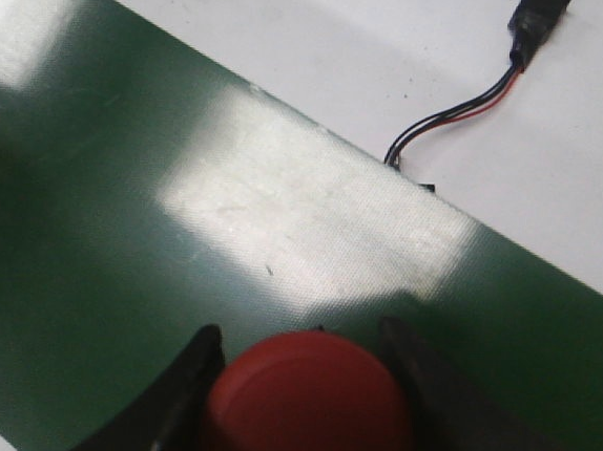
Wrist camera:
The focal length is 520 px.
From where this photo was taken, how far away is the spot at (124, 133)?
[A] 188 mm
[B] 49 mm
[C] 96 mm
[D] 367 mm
[A]
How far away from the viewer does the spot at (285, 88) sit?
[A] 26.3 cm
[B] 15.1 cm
[A]
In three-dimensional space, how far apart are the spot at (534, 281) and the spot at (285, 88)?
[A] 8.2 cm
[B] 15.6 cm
[B]
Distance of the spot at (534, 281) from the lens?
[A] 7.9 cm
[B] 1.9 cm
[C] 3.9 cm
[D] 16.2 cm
[D]
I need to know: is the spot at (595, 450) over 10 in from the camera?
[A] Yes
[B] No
[B]
